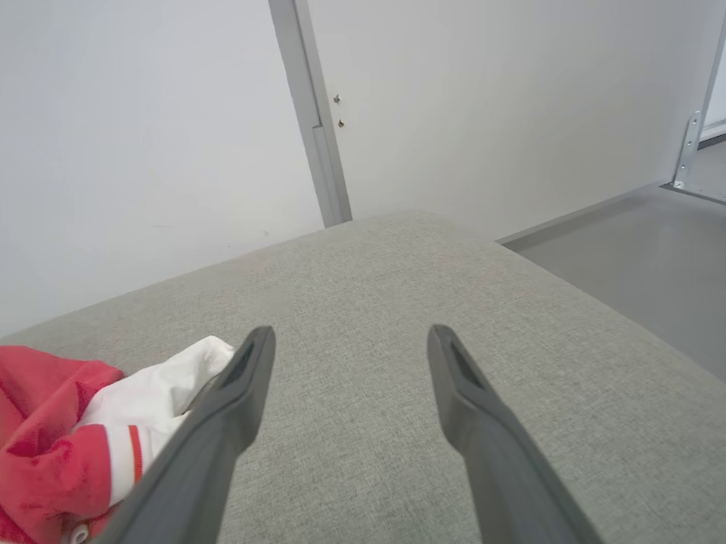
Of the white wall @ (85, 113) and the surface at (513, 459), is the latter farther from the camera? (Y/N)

N.

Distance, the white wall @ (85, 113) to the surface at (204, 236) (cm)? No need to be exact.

Around 22 cm.

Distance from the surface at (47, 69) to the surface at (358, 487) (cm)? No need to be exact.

Around 57 cm.

